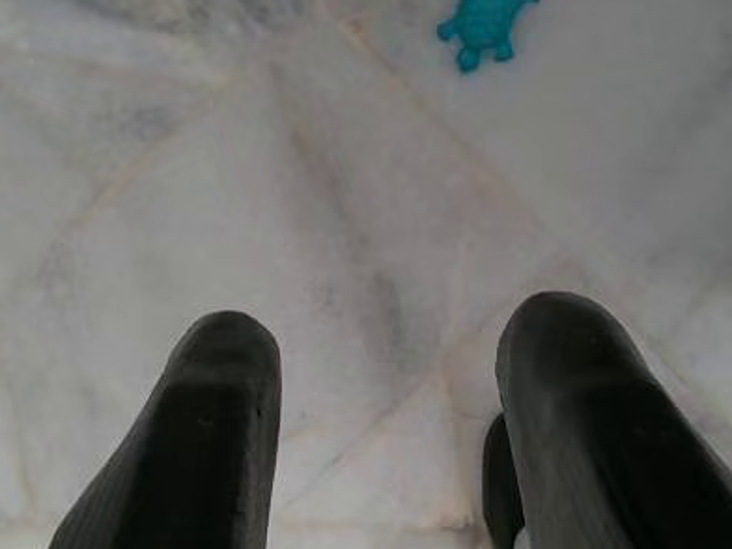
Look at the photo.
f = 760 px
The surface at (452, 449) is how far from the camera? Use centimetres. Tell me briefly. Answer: Somewhere near 64.1 centimetres.
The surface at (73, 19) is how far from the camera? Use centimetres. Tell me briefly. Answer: About 67.5 centimetres from the camera.
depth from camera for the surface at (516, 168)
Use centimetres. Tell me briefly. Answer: Roughly 64.8 centimetres from the viewpoint.
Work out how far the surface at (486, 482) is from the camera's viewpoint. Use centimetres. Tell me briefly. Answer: Approximately 63.2 centimetres.
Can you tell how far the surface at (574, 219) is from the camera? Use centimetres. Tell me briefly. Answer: Close to 64.5 centimetres.
